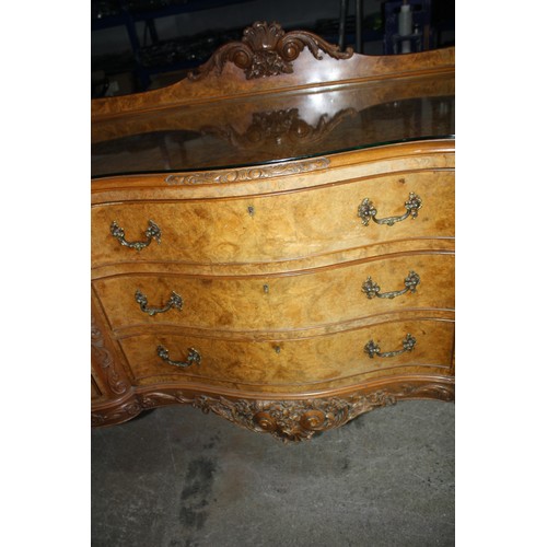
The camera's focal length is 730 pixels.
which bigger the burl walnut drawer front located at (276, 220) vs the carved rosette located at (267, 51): The burl walnut drawer front.
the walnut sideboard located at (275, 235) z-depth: 1.70 m.
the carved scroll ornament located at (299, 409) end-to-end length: 0.82 m.
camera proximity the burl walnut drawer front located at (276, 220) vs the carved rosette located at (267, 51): The burl walnut drawer front.
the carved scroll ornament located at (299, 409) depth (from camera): 1.92 m.
